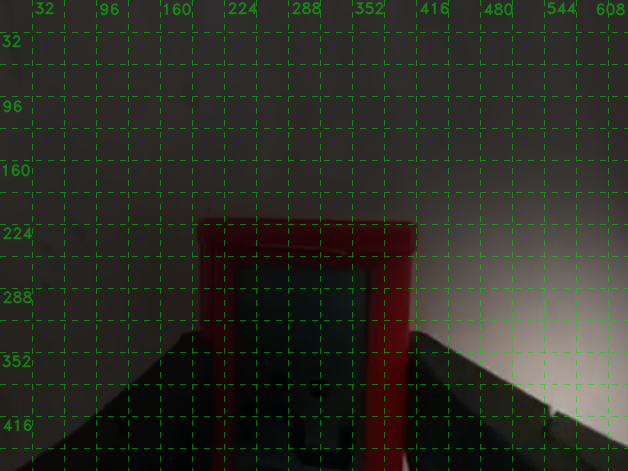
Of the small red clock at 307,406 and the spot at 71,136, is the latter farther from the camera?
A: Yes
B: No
A
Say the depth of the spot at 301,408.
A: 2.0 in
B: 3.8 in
B
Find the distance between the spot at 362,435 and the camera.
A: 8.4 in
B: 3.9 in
B
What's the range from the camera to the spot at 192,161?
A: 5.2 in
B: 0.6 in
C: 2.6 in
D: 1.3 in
A
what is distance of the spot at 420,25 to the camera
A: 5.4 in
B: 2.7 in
A
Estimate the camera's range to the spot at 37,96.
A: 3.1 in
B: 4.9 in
B
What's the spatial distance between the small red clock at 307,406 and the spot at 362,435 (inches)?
0.4 in
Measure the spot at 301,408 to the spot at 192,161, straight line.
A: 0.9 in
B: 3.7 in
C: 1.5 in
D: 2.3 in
D
